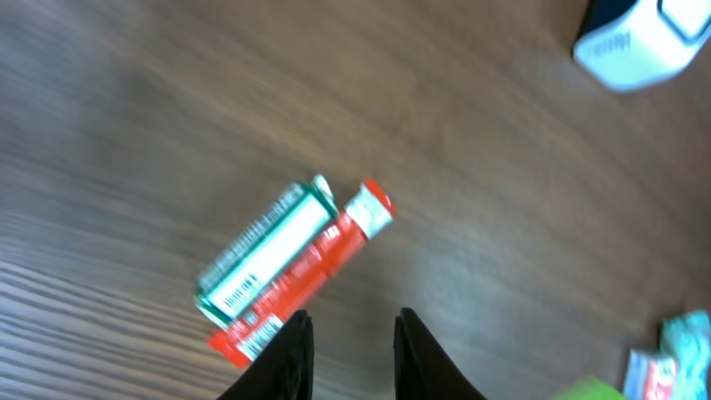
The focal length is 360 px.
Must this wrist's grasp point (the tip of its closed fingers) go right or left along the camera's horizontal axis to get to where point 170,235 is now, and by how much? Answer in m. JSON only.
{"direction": "left", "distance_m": 0.112}

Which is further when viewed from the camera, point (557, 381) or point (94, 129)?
point (557, 381)

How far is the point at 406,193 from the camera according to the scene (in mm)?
284

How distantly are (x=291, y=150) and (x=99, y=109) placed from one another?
0.111 meters

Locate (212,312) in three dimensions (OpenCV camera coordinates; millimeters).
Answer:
(-79, 62, 198)

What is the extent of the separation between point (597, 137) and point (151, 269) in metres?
0.420

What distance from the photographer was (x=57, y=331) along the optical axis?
199 mm

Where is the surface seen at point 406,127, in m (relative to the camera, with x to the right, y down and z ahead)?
(0.038, -0.057, 0.280)

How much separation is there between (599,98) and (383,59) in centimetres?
25.2

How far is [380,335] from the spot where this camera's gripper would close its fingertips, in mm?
202

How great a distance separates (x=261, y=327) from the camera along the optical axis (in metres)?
0.236

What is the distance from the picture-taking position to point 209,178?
22.5 cm

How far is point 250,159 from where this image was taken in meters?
0.234

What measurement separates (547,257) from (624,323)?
16.4 centimetres

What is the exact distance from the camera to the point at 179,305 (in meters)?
0.223

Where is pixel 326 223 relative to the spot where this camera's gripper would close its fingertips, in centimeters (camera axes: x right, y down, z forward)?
(-1.8, -1.9, 13.1)

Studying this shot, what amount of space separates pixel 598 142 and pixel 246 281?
37.4cm

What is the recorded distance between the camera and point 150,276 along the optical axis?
216 millimetres

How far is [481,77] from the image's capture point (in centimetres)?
30.6

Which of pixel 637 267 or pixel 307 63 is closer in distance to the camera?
pixel 307 63

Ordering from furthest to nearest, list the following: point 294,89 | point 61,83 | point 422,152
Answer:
point 422,152
point 294,89
point 61,83

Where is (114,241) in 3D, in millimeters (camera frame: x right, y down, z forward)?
(-140, 24, 207)

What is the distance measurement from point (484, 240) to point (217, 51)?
25.7 cm

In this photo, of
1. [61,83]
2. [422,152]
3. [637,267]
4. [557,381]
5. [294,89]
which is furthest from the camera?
[637,267]

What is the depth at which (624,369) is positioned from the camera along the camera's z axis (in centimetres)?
42.1

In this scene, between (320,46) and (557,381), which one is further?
(557,381)

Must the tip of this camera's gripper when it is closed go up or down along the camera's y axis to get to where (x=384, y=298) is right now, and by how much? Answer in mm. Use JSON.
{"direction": "down", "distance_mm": 42}
